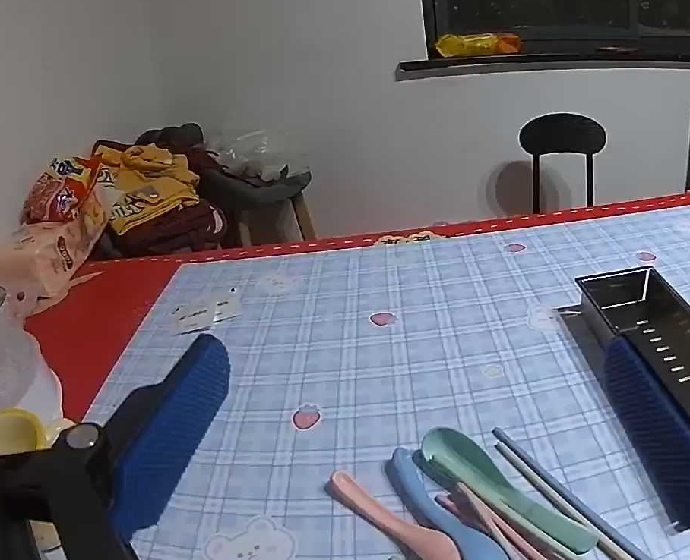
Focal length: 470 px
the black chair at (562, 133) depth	112.1 cm
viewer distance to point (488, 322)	47.9 cm
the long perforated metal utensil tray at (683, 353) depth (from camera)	36.1 cm
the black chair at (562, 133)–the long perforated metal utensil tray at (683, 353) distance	93.4 cm
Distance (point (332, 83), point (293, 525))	121.4 cm
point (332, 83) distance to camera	126.9 cm
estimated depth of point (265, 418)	41.0 cm
